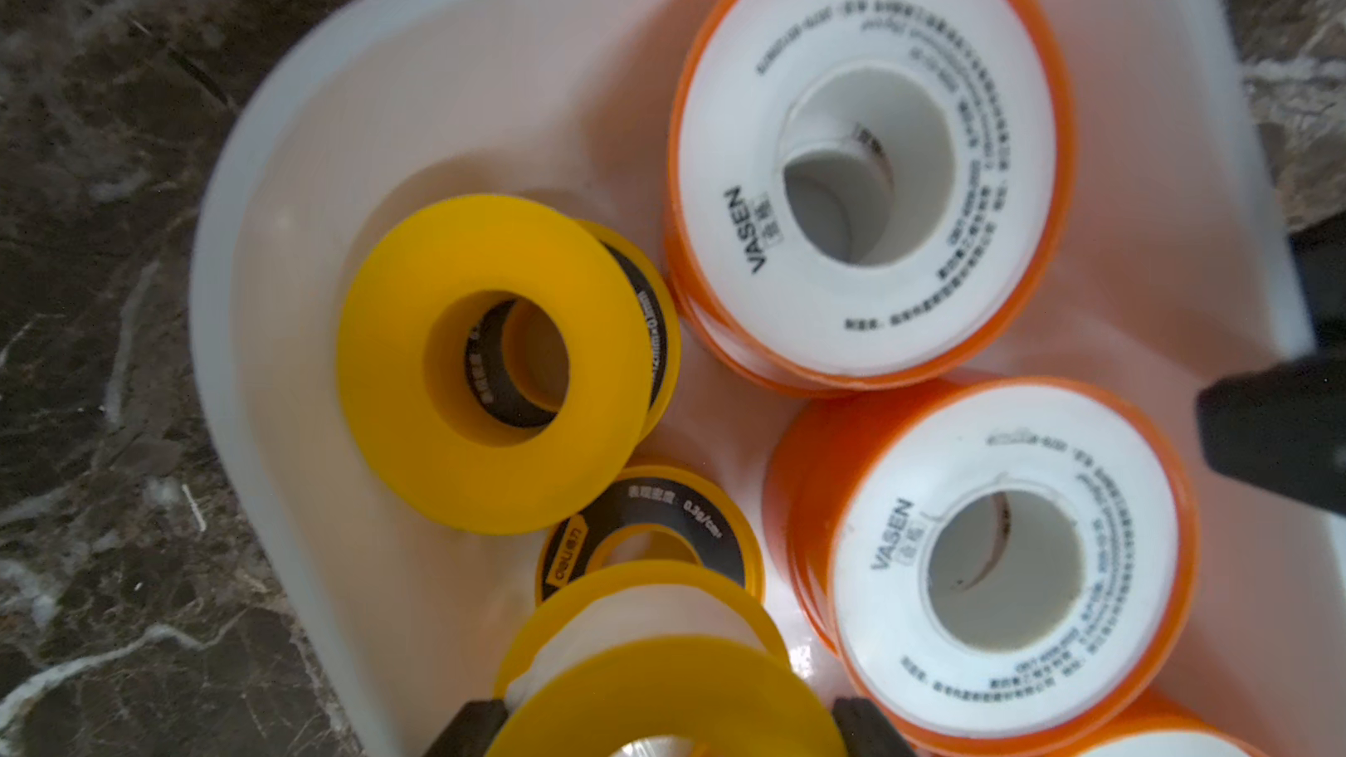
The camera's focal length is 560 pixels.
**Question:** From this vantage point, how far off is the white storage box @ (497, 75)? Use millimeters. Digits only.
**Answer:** 98

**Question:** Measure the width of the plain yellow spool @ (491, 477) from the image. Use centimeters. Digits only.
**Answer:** 5.7

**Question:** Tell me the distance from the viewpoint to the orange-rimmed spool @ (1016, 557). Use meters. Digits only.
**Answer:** 0.119

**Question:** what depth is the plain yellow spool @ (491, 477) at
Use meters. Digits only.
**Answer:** 0.105

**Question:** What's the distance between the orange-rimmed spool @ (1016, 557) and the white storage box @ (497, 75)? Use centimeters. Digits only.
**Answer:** 13.6

